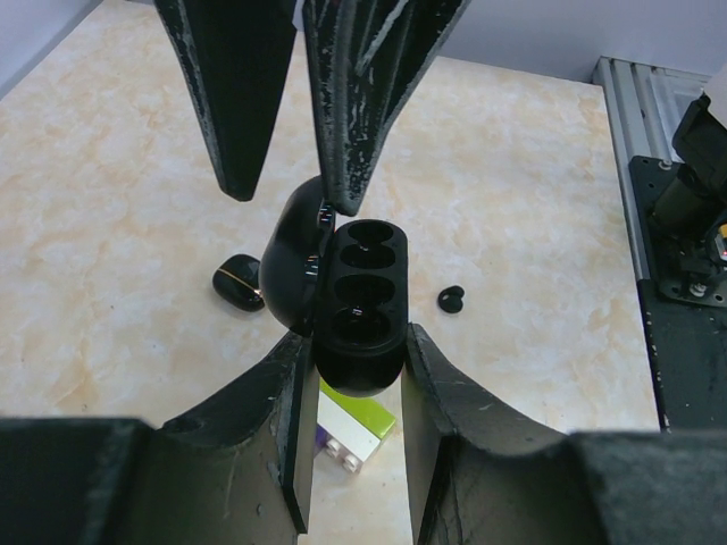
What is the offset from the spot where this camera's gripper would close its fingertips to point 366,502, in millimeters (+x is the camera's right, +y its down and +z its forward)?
(4, 141, 191)

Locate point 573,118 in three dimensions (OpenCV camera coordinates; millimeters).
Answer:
(262, -193, 615)

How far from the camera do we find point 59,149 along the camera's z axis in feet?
1.673

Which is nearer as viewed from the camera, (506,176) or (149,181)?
(149,181)

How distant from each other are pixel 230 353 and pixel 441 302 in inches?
7.28

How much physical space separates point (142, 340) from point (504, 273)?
1.068 feet

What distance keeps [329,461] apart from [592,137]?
490 millimetres

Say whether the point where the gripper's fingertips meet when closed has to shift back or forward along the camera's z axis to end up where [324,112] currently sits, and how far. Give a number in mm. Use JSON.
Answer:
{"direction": "back", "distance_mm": 29}

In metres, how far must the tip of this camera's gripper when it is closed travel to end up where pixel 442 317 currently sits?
0.292

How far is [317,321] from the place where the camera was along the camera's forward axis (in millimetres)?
121

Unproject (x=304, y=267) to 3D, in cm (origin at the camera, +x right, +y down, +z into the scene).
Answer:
(-1.4, -0.1, 12.1)

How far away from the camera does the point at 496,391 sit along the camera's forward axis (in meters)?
0.396

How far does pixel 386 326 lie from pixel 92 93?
1.947ft

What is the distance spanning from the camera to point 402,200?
1.668ft

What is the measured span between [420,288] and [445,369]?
1.129ft

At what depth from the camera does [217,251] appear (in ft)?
1.479

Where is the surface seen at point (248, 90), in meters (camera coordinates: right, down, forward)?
(-0.034, -0.054, 0.144)

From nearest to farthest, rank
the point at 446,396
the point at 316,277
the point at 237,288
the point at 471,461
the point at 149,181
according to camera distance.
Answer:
the point at 471,461 < the point at 446,396 < the point at 316,277 < the point at 237,288 < the point at 149,181

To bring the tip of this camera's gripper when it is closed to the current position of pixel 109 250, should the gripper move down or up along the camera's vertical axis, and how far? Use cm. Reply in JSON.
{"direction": "up", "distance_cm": 3.9}

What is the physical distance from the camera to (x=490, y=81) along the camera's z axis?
0.647m

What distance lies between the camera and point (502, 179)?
540mm

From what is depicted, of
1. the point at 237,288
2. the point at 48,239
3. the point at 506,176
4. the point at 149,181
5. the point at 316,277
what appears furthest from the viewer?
the point at 506,176

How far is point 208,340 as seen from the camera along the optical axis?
40.0 cm

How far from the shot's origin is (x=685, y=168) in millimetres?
455

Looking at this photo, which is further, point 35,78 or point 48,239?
point 35,78

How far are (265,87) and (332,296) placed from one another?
72mm

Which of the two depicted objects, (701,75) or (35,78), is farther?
(701,75)
